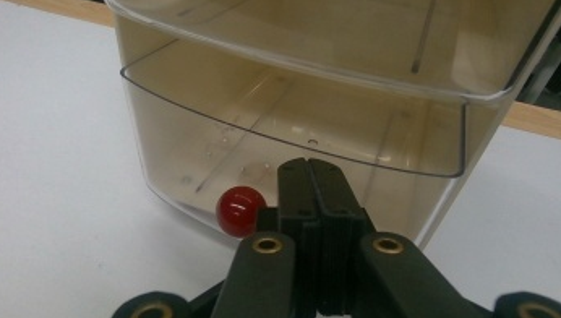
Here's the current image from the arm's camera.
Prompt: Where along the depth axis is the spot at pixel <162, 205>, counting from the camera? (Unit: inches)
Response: The spot at pixel <162, 205> has a depth from the camera of 7.4 in.

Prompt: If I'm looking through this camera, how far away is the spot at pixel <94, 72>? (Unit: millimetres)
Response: The spot at pixel <94, 72> is at a depth of 287 mm.

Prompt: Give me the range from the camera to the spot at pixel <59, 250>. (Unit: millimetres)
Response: The depth of the spot at pixel <59, 250> is 159 mm.

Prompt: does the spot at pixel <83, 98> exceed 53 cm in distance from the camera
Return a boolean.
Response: false

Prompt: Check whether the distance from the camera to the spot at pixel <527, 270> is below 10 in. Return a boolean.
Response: true

